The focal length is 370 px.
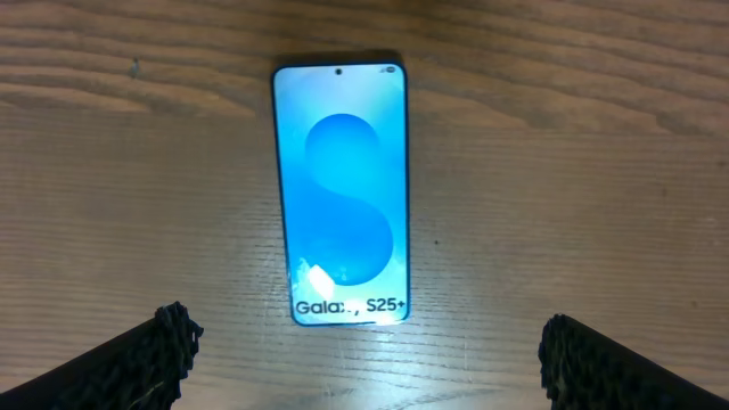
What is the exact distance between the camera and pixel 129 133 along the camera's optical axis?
0.214m

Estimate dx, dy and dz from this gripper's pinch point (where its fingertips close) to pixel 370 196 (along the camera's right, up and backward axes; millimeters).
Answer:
(3, 39, -122)

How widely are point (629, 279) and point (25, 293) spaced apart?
39.3 centimetres

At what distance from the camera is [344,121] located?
20.7 cm

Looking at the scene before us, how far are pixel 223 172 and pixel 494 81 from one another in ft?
0.553

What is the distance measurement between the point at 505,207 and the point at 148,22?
0.763ft

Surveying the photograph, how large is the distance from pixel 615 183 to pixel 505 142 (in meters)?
0.077

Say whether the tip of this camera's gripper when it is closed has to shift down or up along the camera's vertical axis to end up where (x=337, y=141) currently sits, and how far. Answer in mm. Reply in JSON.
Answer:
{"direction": "up", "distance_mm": 70}

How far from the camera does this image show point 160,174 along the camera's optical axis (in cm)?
22.0

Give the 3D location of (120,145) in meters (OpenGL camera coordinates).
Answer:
(-0.145, 0.035, -0.215)

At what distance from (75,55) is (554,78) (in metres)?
0.272

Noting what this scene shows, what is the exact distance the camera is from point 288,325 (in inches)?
9.61

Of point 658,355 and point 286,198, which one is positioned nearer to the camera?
point 286,198

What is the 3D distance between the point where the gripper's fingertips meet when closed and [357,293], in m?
0.138

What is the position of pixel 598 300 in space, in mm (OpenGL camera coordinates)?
(156, -64, -248)

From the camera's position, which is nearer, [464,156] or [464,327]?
[464,156]

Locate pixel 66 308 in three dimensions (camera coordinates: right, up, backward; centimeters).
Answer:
(-19.4, -6.6, -23.6)

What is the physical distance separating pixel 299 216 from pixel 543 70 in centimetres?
16.7

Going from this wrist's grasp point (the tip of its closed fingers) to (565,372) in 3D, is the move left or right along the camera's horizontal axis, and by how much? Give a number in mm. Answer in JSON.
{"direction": "right", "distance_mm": 48}

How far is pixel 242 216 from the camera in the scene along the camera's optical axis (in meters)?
0.227

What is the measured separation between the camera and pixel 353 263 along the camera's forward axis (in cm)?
22.7

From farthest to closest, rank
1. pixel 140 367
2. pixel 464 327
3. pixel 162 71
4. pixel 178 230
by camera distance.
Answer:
pixel 464 327 → pixel 178 230 → pixel 162 71 → pixel 140 367

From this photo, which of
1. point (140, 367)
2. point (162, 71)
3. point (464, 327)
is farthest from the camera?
point (464, 327)

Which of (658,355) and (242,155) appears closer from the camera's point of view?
(242,155)

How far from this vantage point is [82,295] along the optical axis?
0.769 feet

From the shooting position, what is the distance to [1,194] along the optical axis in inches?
8.61

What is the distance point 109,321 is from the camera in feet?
0.784
